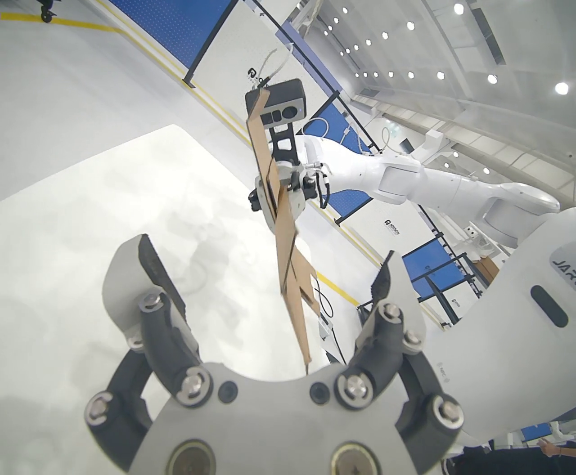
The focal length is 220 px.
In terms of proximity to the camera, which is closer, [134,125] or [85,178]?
[85,178]

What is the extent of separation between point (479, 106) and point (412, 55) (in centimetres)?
184.9

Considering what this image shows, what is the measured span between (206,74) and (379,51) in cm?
515.3

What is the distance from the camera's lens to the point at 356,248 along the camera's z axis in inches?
138.26

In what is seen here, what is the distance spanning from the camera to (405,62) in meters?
4.857

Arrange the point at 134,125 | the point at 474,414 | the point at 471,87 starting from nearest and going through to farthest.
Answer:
the point at 474,414
the point at 134,125
the point at 471,87

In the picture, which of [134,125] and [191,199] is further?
[134,125]

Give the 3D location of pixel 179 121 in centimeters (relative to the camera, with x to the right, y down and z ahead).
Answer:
(-87.4, -109.4, 191.7)

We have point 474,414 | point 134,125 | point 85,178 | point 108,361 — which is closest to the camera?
point 108,361

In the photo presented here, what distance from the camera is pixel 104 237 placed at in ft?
0.943

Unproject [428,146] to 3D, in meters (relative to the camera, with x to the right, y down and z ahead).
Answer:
(3.623, -2.251, 4.929)

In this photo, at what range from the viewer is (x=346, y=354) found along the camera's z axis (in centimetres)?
169.4

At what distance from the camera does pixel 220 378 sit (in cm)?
6.0

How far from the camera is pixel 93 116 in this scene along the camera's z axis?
1.213 metres

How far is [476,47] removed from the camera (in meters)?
3.215

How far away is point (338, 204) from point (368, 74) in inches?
192.05

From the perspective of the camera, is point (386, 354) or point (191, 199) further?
point (191, 199)

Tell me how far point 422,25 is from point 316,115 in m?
3.693

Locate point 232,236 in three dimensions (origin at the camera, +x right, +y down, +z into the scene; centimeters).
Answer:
(-9.9, -1.2, 50.5)

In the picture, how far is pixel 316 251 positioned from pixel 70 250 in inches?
90.29

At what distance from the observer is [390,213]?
336.6cm

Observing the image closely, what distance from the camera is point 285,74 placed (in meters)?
2.410

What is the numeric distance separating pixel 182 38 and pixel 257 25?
2.849 ft
